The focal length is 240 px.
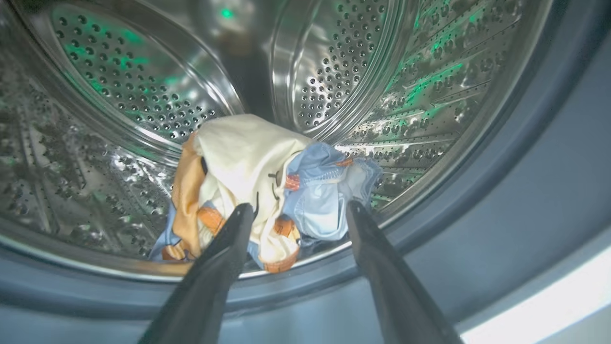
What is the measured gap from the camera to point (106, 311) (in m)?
0.148

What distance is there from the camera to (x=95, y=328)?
0.137 metres

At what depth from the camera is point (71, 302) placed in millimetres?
140

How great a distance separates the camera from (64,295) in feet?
0.459

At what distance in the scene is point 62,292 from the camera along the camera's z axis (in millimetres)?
140
